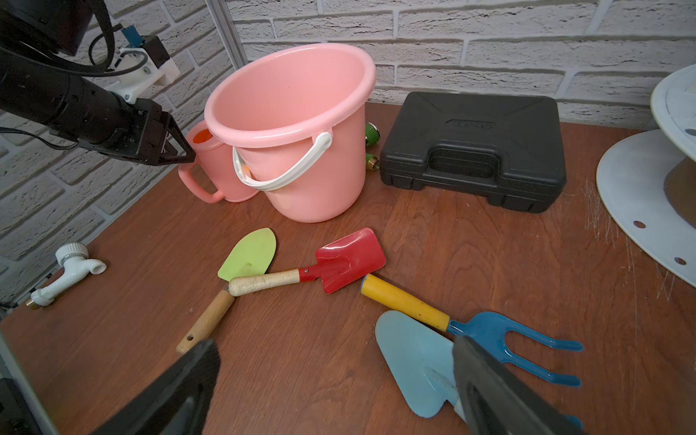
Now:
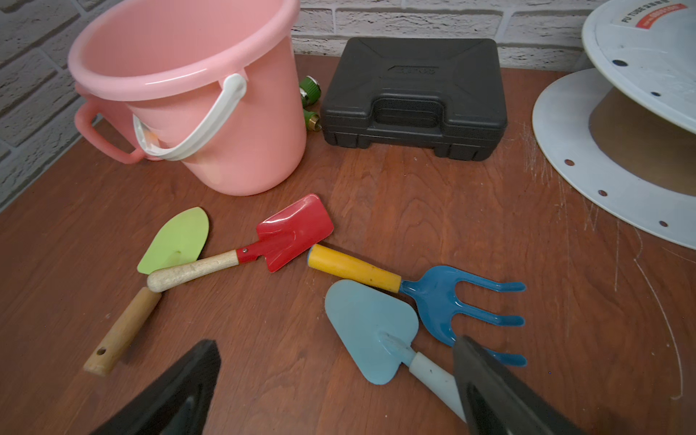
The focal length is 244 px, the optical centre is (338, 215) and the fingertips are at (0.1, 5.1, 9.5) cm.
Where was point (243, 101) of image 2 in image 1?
[326, 151]
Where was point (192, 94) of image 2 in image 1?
[288, 145]
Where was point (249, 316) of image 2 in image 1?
[305, 330]
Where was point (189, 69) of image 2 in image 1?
[290, 128]
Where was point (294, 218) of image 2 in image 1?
[350, 247]
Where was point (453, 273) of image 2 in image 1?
[503, 321]
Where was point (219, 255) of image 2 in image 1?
[284, 272]
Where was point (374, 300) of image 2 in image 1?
[422, 334]
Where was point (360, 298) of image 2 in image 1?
[408, 331]
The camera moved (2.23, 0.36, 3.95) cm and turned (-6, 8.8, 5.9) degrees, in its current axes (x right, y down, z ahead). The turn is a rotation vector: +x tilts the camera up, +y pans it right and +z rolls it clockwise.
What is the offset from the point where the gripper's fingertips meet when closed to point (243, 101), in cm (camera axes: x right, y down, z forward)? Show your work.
In image 1: (326, 151)
Lens distortion: small
With the camera's turn undone = (326, 151) rotated by (6, -8.8, -5.9) degrees = (278, 125)
Disparity in x = 278 - 243 = 35 px
Pixels from centre = 278 - 338 = -60 px
Depth = (focal length * move right - pixels from centre * move ahead) / disparity = (244 * 2.23 - (-60) * 3.95) / 35 = (544.12 - (-237)) / 35 = 781.12 / 35 = 22.3 cm
Right of the camera: about -8.7 cm
Down from the camera: about -9.7 cm
Offset = (right, down, depth) - fingertips = (-8.7, -9.7, 22.3) - (0.1, 5.1, 9.5) = (-8.8, -14.8, 12.8) cm
Between the fingers? no
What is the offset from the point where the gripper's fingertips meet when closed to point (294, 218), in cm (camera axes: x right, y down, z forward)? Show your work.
In image 1: (350, 247)
Lens distortion: small
With the camera's turn undone = (350, 247) rotated by (6, -8.8, -5.9) degrees = (314, 222)
Disparity in x = 314 - 294 = 20 px
Pixels from centre = 314 - 338 = -24 px
Depth = (focal length * move right - pixels from centre * move ahead) / disparity = (244 * 2.23 - (-24) * 3.95) / 20 = (544.12 - (-94.8)) / 20 = 638.92 / 20 = 31.9 cm
Right of the camera = (x - centre x) * depth / focal length = (294 - 338) * 31.9 / 244 = -5.8 cm
Down from the camera = (y - centre y) * depth / focal length = (218 - 215) * 31.9 / 244 = 0.4 cm
Offset = (right, down, depth) - fingertips = (-5.8, 0.4, 31.9) - (0.1, 5.1, 9.5) = (-5.9, -4.7, 22.4) cm
Between the fingers? no
